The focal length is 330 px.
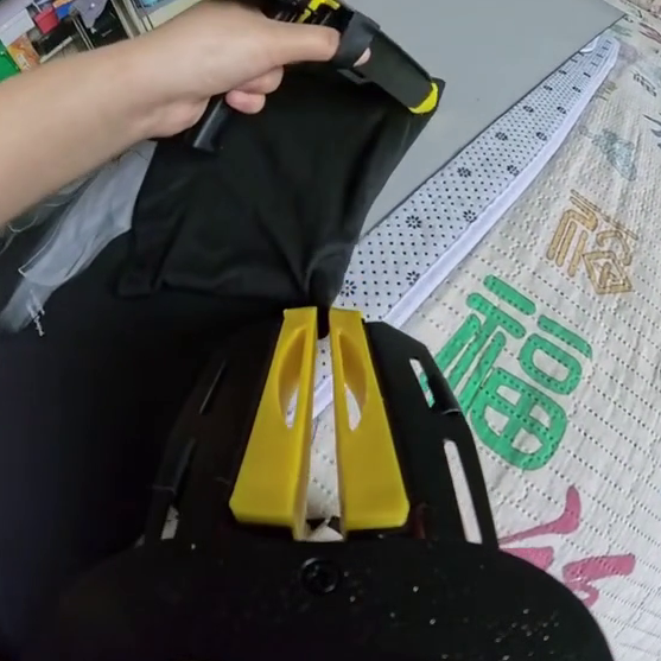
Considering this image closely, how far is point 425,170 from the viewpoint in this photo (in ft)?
1.087

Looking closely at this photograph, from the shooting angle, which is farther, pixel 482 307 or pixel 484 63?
pixel 484 63

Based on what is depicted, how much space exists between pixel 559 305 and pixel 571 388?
7.9 cm

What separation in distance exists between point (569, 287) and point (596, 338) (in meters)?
0.057

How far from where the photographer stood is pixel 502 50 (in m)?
0.417

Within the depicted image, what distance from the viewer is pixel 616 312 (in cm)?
26.5

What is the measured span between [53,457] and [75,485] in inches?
1.52

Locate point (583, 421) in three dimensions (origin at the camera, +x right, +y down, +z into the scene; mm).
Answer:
(220, 80, 237)

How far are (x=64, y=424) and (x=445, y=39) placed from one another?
783 millimetres

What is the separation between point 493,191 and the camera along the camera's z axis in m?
0.317

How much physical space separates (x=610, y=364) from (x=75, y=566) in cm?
55.6

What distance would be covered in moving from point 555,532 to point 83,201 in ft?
2.056

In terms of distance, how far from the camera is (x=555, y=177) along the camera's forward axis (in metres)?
0.326

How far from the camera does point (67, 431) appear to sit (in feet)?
0.852

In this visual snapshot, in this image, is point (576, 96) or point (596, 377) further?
point (576, 96)

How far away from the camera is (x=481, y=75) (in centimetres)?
38.8

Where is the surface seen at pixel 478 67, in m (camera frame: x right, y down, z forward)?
(0.238, -0.409, 0.398)

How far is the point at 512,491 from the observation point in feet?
0.756

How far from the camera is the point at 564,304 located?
0.905ft

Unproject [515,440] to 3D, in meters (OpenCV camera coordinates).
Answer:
(0.153, 0.091, 0.245)
